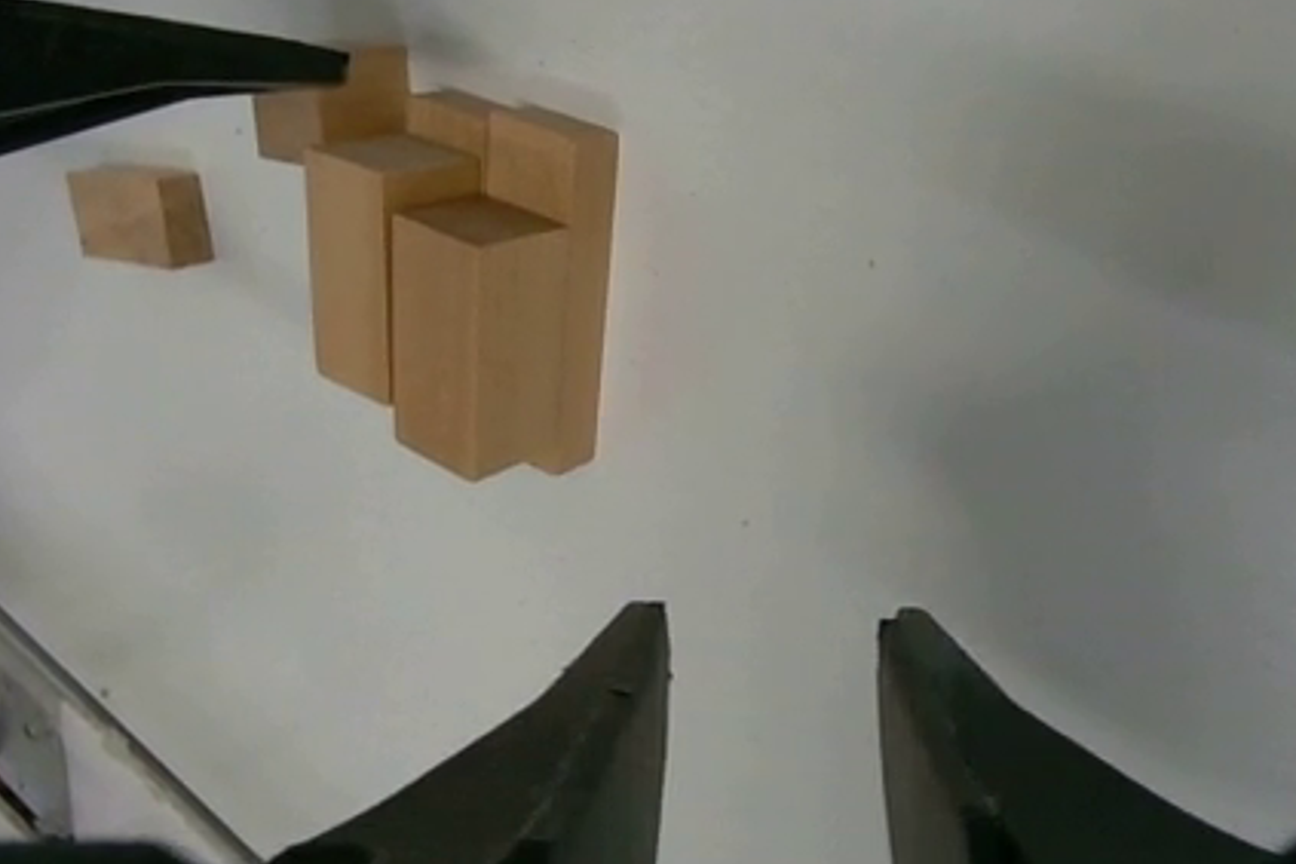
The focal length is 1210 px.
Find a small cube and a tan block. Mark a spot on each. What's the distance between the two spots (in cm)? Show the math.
Small cube: pixel (286, 121), depth: about 26.3 cm
Tan block: pixel (142, 212), depth: about 33.1 cm
Offset across the image: about 6.9 cm
Depth offset = 33.1 - 26.3 = 6.8 cm
Straight-line distance = sqrt(offset across the image^2 + depth offset^2) = sqrt(6.9^2 + 6.8^2) = 9.7 cm
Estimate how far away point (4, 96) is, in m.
0.17
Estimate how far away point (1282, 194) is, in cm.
17.5
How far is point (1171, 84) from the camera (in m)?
0.18
